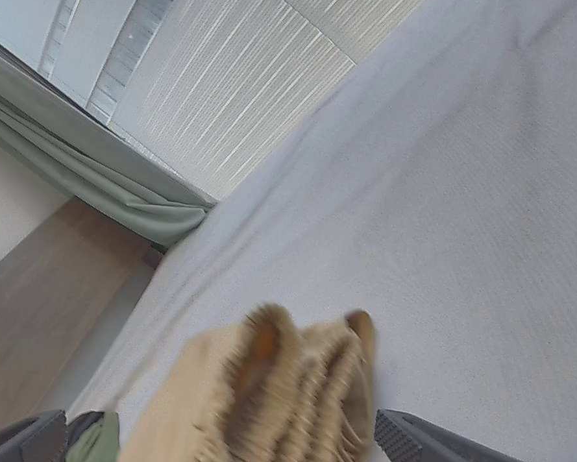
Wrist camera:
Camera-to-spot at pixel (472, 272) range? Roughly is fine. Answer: 17 cm
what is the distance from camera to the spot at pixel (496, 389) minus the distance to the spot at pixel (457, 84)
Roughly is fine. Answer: -20 cm
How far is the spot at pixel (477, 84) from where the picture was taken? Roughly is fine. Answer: 28 cm
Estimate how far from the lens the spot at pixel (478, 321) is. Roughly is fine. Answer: 15 cm
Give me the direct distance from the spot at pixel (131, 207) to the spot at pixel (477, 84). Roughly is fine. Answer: 115 cm
